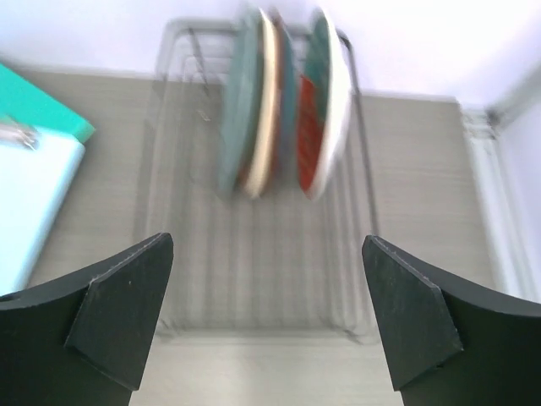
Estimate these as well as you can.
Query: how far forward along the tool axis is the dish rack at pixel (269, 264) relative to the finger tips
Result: 0.143 metres
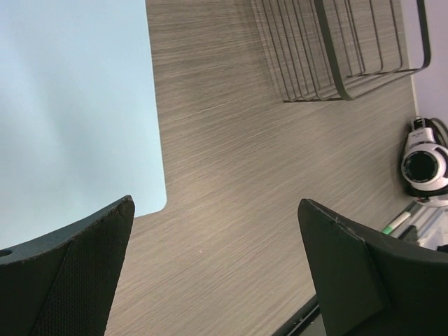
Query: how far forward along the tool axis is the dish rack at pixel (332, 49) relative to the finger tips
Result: 0.200 metres
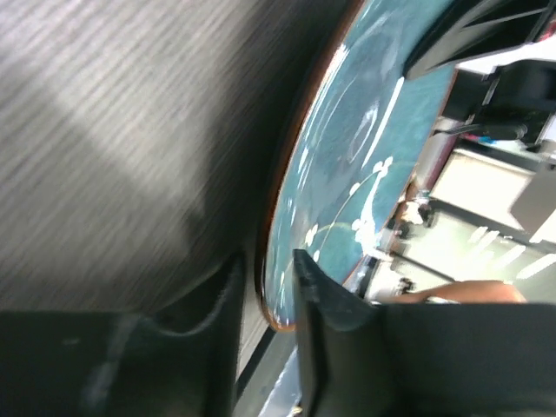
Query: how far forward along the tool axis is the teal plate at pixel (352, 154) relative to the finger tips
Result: 0.071 metres
